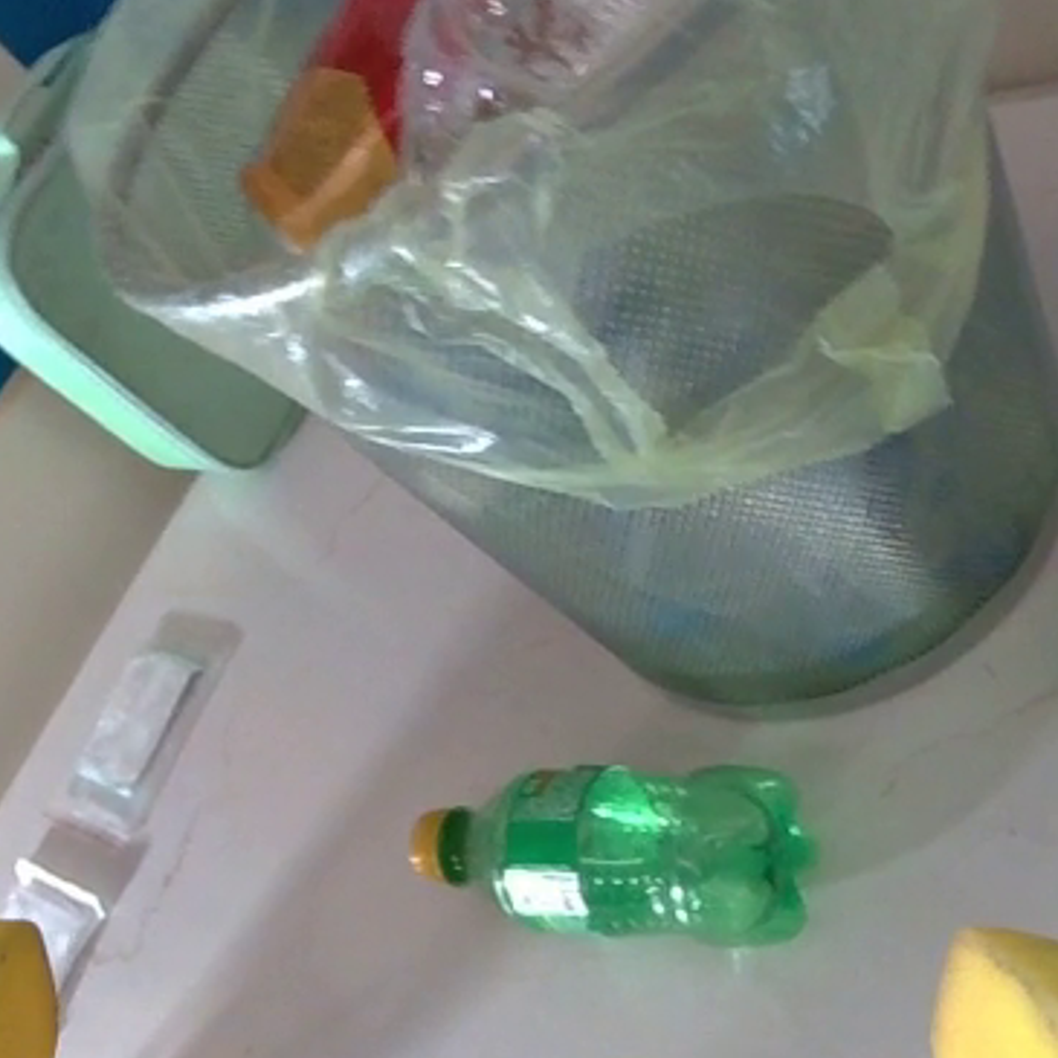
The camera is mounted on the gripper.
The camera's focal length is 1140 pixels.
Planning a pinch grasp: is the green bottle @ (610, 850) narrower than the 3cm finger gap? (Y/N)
N.
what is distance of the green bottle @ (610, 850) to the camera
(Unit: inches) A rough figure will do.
16in.
